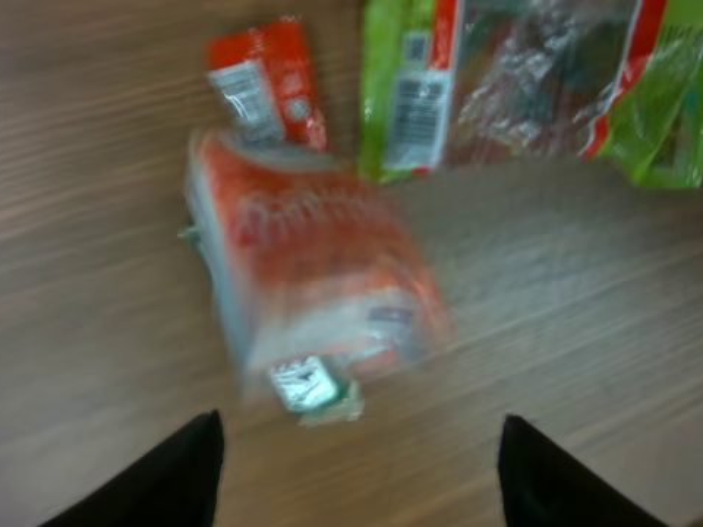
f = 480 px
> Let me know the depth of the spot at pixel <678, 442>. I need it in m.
About 0.355 metres from the camera.
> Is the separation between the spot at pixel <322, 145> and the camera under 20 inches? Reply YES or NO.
YES.
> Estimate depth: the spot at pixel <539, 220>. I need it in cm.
Close to 24.0 centimetres.
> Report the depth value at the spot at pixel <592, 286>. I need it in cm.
Approximately 26.8 centimetres.
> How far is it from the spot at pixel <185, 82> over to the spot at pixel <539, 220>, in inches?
The distance is about 6.9 inches.
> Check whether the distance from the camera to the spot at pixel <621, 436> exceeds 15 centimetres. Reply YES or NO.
YES.
